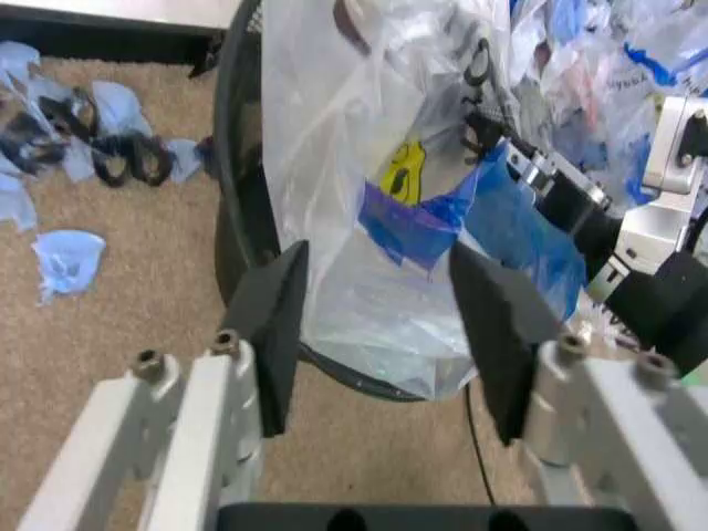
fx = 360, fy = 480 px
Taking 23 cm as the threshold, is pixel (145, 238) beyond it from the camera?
yes

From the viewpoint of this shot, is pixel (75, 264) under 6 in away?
no

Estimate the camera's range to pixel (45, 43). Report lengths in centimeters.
approx. 41.3 cm

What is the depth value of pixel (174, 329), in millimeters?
approx. 434 mm

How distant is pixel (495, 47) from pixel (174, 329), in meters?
approx. 0.410 m

